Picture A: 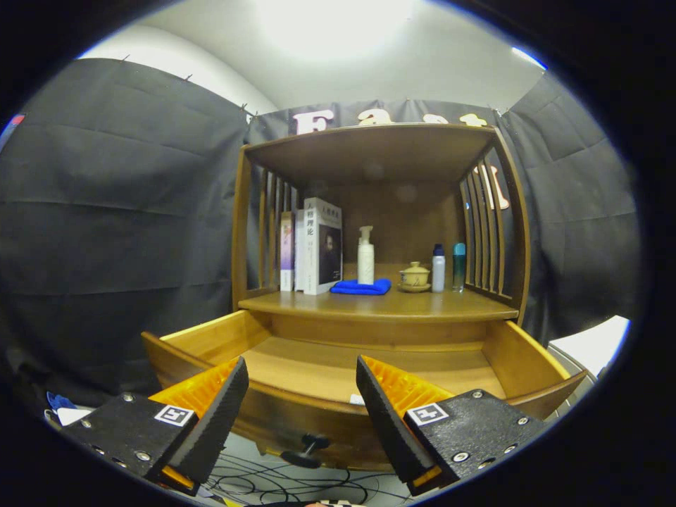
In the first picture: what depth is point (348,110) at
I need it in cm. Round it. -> Its depth is about 131 cm.
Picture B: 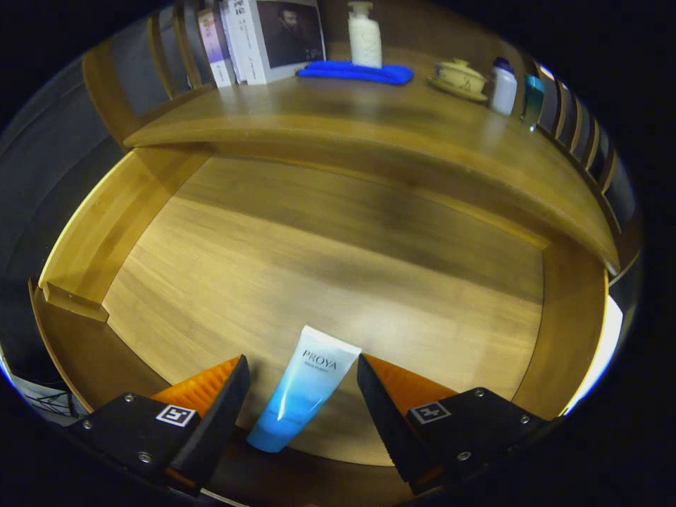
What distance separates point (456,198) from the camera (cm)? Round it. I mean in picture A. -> Roughly 65 cm.
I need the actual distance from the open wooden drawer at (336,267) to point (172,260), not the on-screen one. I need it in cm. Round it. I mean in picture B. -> Somewhere around 17 cm.
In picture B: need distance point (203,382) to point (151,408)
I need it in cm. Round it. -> Close to 5 cm.
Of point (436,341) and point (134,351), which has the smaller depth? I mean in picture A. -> I'd say point (436,341).
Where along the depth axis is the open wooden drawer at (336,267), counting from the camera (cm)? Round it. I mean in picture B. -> About 20 cm from the camera.
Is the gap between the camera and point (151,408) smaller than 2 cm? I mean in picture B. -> nope
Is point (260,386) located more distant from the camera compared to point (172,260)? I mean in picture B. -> nope
